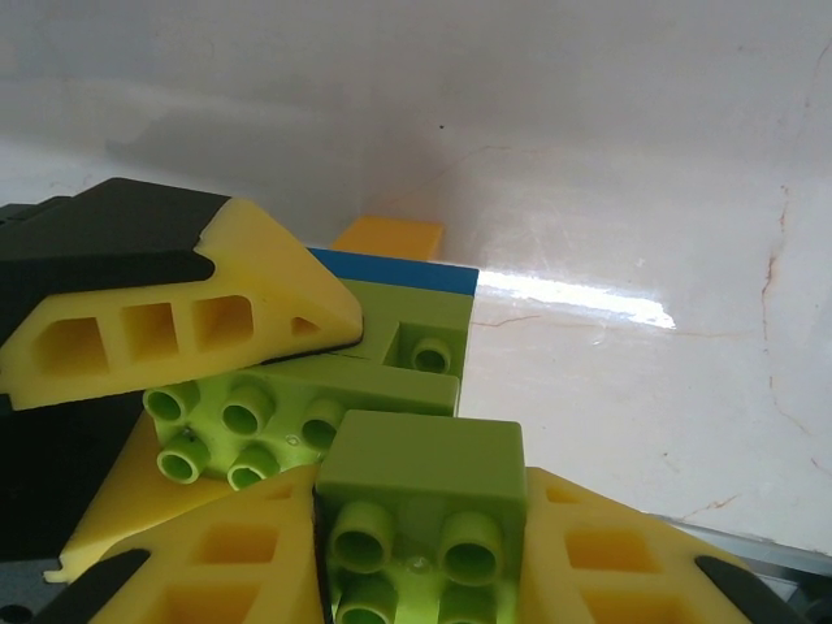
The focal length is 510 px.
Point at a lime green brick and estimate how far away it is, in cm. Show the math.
Location: (423, 494)
Edges: (323, 517), (524, 517)
Size in pixels = 524 − 323 = 201 px
True size ≈ 3.1 cm
Depth = focal length × true size ÷ size in pixels = 510 × 3.1 ÷ 201 = 7.9 cm
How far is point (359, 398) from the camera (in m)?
0.097
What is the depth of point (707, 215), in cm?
16.8
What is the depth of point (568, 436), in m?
0.217
